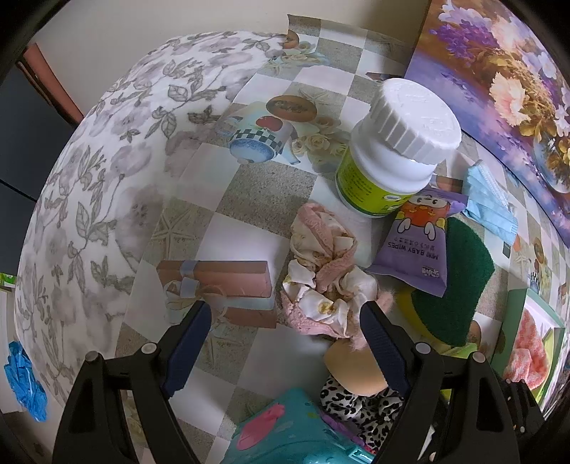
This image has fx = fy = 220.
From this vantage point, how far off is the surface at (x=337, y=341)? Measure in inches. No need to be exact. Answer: 5 in
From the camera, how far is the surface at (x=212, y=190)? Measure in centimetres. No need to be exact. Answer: 17 cm
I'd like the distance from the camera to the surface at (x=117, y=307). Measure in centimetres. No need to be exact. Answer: 15 cm
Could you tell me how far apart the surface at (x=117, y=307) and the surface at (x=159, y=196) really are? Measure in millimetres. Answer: 111 mm
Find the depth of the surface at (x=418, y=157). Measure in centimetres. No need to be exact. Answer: 8 cm
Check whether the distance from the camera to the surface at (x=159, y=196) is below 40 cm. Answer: Yes
